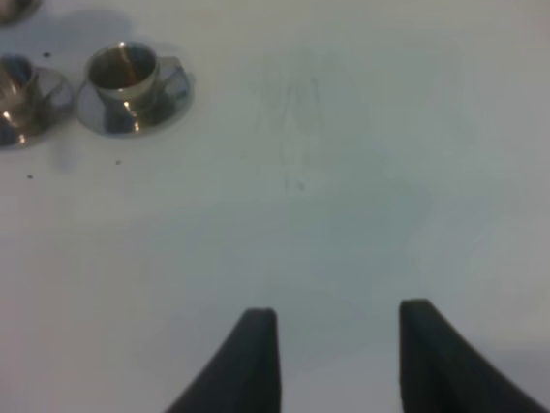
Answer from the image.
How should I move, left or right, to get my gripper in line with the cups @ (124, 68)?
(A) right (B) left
(B)
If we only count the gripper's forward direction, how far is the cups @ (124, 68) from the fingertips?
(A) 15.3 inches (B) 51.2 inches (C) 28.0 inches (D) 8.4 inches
(A)
